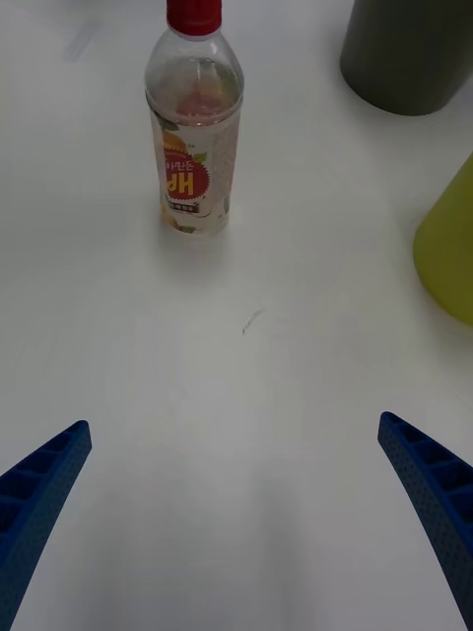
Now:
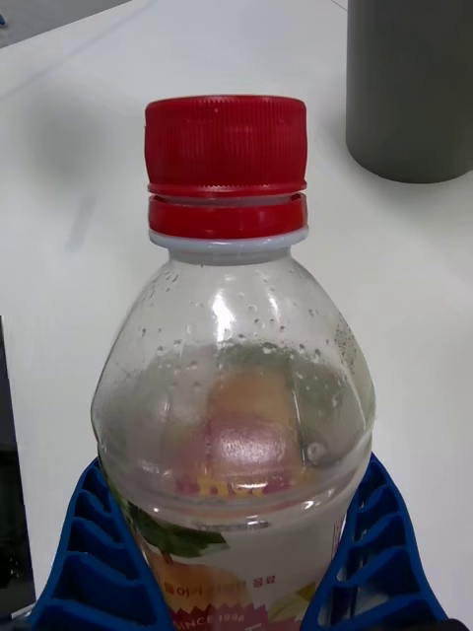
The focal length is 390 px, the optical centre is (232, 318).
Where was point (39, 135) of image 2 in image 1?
out of view
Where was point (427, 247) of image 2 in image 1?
[367, 157]
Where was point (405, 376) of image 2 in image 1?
[311, 237]
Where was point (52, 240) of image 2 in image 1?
[53, 40]
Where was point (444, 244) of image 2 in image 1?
[381, 159]
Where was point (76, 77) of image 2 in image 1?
out of view
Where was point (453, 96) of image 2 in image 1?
[428, 25]
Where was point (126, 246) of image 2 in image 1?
[121, 71]
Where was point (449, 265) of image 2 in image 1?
[378, 175]
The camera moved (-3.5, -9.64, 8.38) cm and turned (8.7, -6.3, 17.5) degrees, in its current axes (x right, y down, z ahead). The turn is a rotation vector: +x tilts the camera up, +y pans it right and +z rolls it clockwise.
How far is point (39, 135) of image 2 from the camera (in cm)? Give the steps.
Match in image 1: out of view, so can't triangulate
Depth by eye: about 53.0 cm
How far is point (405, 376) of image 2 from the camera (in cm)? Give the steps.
Match in image 1: (311, 237)
Lens distortion: small
Without the rotation = (311, 237) rotated by (-8.7, 6.3, -17.5) degrees = (334, 269)
Shift in y = 269 - 376 = -107 px
Pixels from centre = 269 - 318 = -49 px
Depth = (focal length * move down - pixels from centre * move ahead) / shift = (390 * (-9.64) - (-49) * 8.38) / (-107) = (-3759.6 - (-410.62)) / (-107) = -3348.98 / (-107) = 31.3 cm
